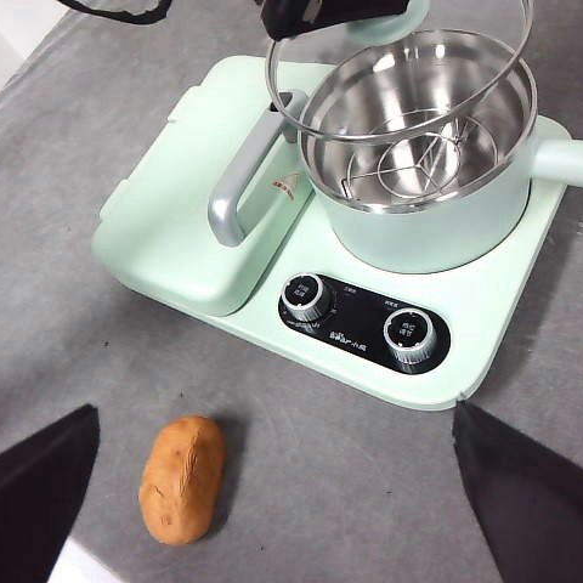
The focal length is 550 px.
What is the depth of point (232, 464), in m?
0.443
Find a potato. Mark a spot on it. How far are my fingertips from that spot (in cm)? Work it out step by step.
Where the fingertips would meet: pixel (280, 421), depth ≈ 12.3 cm
Potato: pixel (184, 480), depth ≈ 39.8 cm
Forward = object depth − fingertip depth = 39.8 − 12.3 = 27.5 cm
Right of the fingertips ≈ -6.8 cm
Down from the fingertips ≈ 10.9 cm
Distance = √(forward² + right² + down²) = √(27.5² + (-6.8)² + 10.9²) = 30.4 cm
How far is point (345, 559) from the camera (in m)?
0.381
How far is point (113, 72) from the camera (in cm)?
78.3
